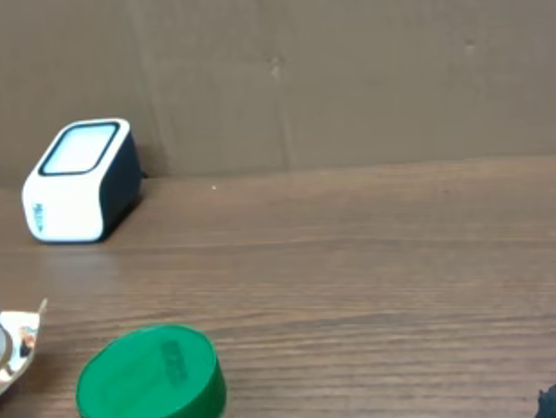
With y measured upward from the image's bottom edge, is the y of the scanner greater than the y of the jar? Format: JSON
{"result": "yes"}

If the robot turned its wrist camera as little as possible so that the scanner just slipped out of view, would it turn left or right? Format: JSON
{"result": "right"}

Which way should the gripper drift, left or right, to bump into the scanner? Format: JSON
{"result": "left"}

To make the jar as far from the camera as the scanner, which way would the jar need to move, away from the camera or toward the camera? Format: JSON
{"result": "away from the camera"}

